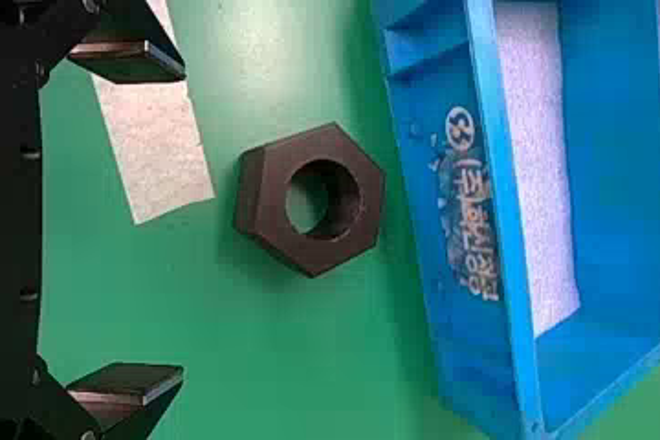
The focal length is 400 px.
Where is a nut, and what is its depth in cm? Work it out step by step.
Position in the image: (321, 151)
Endpoints: (238, 228), (384, 179)
Size in pixels = √((384 - 238)² + (228 - 179)²) = 154 px
Real size ≈ 9.9 cm
Depth = focal length · real size / size in pixels = 400 · 9.9 / 154 = 25.7 cm
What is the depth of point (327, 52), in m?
0.294
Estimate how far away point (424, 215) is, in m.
0.326
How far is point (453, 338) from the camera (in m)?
0.338
